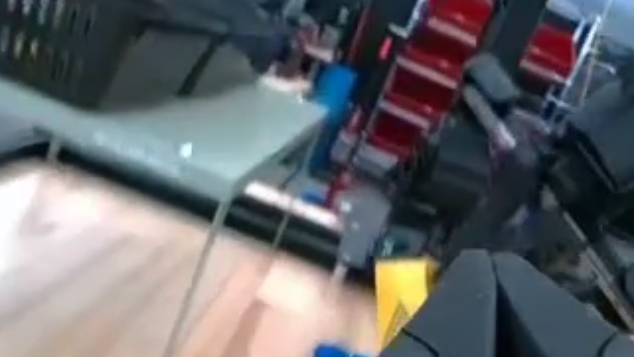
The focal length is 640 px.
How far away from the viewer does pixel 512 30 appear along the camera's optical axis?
23.12 inches

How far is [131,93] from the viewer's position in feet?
1.114

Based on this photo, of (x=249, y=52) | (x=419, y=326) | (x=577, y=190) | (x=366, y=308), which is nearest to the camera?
(x=419, y=326)

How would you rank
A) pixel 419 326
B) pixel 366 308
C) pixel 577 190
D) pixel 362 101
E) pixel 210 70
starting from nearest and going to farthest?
pixel 419 326 → pixel 577 190 → pixel 210 70 → pixel 366 308 → pixel 362 101

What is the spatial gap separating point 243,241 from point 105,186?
0.141 metres

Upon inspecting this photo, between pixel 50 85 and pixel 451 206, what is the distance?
410 mm

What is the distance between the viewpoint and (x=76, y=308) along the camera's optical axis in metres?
0.446

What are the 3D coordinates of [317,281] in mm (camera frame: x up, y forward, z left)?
(-96, 613, -2)

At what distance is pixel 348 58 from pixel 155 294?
11.676 feet

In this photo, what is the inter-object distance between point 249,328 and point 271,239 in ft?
0.561

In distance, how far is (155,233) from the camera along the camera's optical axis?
595 mm

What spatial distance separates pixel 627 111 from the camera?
0.312 meters

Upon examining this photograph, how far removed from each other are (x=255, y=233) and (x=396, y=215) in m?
0.141

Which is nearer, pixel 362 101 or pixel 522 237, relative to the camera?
pixel 522 237

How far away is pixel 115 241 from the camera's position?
552 millimetres

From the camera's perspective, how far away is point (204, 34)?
1.230 ft

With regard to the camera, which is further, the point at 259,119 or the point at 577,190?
the point at 259,119

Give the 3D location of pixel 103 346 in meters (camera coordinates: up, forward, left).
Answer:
(-0.102, 0.418, 0.127)

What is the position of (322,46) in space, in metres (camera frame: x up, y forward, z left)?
(0.791, 3.873, -0.049)

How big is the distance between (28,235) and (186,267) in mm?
115

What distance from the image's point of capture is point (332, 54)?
3.839 m

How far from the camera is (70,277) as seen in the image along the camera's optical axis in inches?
18.90

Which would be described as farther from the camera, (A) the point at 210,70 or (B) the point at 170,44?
(A) the point at 210,70
